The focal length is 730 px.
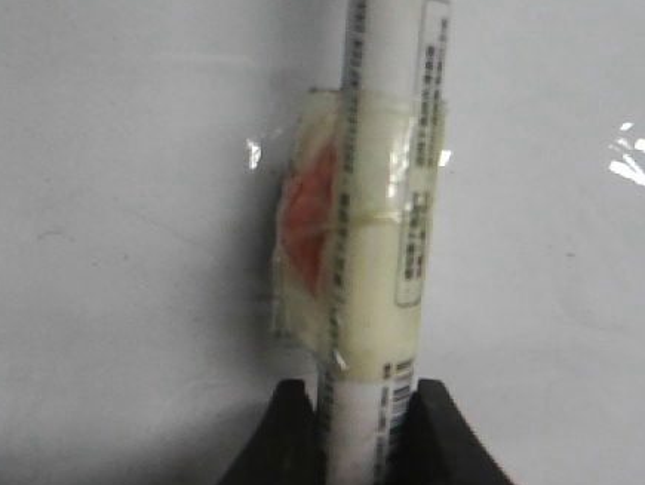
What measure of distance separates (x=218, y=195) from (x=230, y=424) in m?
0.05

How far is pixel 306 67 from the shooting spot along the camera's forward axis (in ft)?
0.45

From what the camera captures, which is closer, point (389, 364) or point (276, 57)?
point (389, 364)

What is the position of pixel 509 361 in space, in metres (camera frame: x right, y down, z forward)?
(0.040, 0.026, 0.156)

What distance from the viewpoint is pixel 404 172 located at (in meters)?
0.10

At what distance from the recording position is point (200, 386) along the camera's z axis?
145mm

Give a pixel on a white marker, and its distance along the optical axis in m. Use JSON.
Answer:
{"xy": [390, 66], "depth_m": 0.095}

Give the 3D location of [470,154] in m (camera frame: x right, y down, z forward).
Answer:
(0.030, -0.018, 0.145)

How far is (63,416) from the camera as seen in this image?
0.14 m

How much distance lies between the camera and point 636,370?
0.536 feet

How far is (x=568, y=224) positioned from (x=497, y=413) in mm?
44

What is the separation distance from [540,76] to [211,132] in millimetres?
66

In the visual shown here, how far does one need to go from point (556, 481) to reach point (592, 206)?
0.06 m

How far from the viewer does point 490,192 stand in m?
0.15

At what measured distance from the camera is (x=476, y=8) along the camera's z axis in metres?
0.14

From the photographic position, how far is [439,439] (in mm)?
93

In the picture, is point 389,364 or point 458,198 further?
point 458,198

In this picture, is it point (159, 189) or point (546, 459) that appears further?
point (546, 459)
